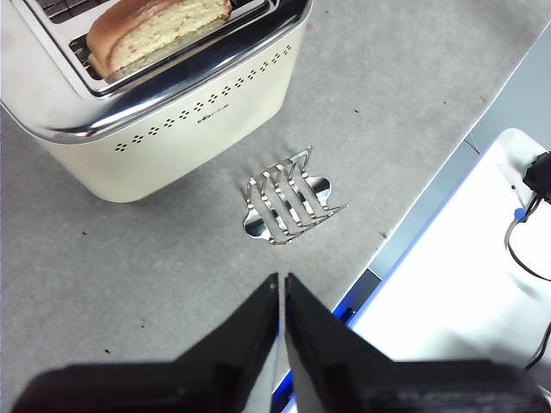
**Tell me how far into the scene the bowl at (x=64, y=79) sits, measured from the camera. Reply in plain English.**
The camera can't see the bowl from here.

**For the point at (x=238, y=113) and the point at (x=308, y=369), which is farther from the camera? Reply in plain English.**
In this photo, of the point at (x=238, y=113) and the point at (x=308, y=369), the more distant one is the point at (x=238, y=113).

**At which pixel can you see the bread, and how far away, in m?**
(x=159, y=30), 0.267 m

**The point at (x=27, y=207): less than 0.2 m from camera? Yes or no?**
no

